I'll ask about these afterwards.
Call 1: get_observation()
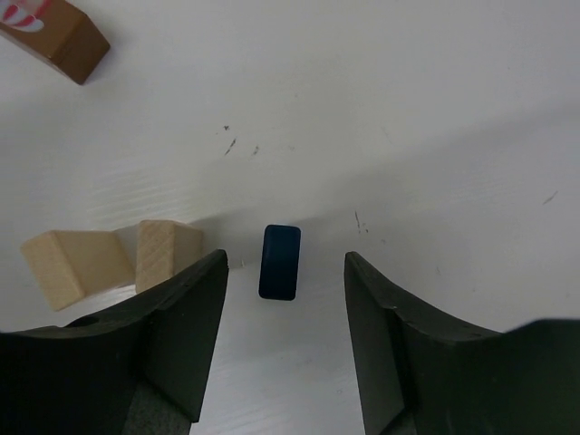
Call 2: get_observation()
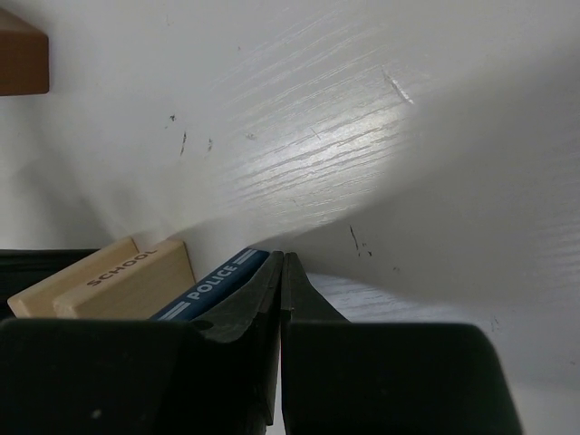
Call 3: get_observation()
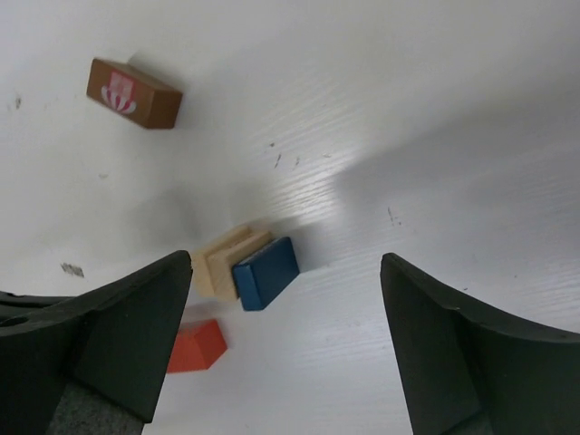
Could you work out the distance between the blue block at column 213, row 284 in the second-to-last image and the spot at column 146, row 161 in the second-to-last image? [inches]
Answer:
3.0 inches
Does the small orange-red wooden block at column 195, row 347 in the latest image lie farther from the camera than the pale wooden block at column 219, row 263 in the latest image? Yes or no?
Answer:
yes
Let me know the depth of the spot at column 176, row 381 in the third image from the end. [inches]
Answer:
3.6 inches
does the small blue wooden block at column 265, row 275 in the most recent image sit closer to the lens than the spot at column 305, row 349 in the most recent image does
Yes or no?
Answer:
yes
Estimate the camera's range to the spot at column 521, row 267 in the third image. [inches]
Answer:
8.1 inches
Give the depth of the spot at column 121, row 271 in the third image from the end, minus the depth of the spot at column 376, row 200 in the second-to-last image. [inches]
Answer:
2.0 inches
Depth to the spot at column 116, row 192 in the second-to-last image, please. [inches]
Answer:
7.4 inches
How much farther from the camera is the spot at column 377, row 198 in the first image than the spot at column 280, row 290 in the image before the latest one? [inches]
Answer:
4.0 inches
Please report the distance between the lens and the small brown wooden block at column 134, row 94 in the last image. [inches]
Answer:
9.7 inches
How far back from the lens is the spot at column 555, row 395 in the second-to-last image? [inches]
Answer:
4.7 inches
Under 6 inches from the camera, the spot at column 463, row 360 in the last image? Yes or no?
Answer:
yes
